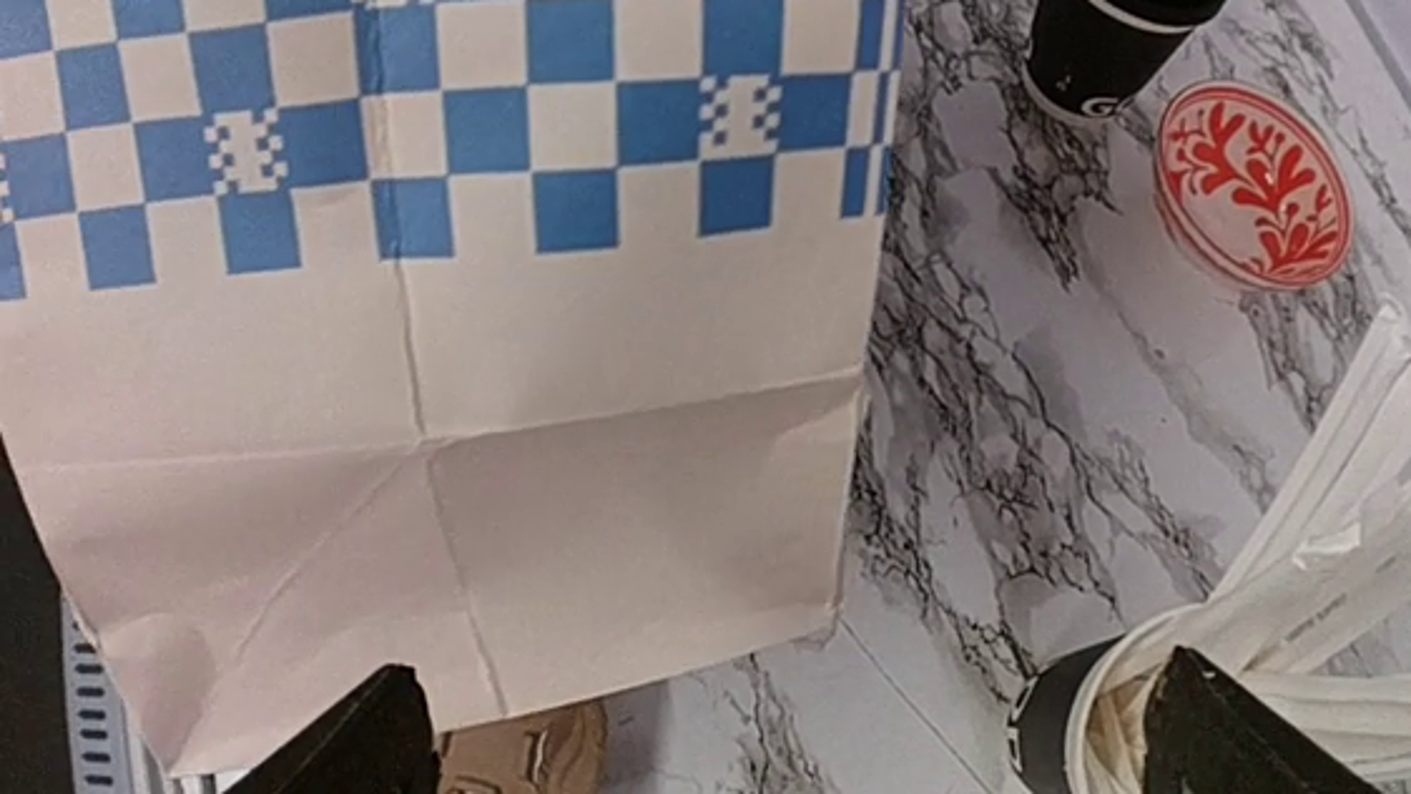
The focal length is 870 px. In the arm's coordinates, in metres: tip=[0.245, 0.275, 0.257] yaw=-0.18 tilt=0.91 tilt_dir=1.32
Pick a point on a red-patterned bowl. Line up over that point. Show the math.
Red-patterned bowl: at (1251, 197)
Spot straight below the gripper: (728, 694)
Error right in the image ≈ 0.272 m
Error up in the image ≈ 0.228 m
Image right, in the arm's axes = (cos(yaw), sin(yaw)) = (cos(-0.18), sin(-0.18)) = (0.984, -0.179)
Image up, in the arm's axes = (-sin(yaw), cos(yaw)) = (0.179, 0.984)
Move = error right · image right + error up · image up = 0.272 · (0.984, -0.179) + 0.228 · (0.179, 0.984) = (0.308, 0.176) m
New position = tip + move = (0.245, 0.275) + (0.308, 0.176) = (0.553, 0.451) m
Distance to move = √(0.308² + 0.176²) = 0.355 m
Lined up already (within 0.02 m)? 0.355 ≥ 0.02, so no
